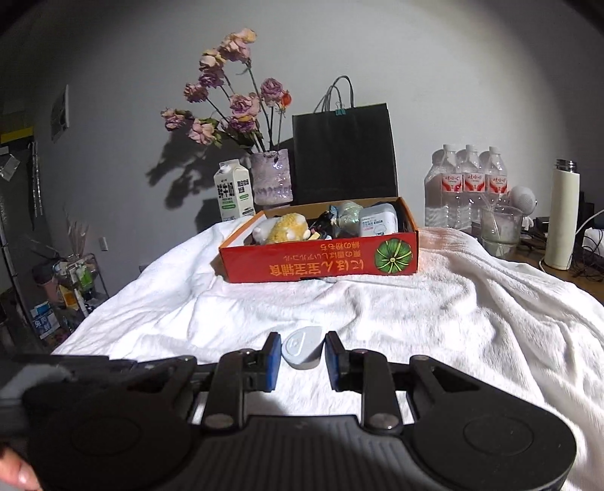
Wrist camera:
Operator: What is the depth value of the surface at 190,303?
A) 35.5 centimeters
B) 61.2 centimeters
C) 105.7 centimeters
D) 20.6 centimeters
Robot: A) 35.5 centimeters
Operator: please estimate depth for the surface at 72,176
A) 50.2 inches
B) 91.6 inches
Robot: A) 50.2 inches
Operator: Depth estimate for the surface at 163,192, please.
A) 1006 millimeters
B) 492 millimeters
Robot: A) 1006 millimeters
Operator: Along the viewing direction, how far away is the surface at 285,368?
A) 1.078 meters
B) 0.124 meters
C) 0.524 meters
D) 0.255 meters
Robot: D) 0.255 meters
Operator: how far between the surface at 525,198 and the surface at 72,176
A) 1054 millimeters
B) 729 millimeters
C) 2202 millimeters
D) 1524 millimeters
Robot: C) 2202 millimeters
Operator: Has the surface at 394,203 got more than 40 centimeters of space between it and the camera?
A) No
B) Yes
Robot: B) Yes
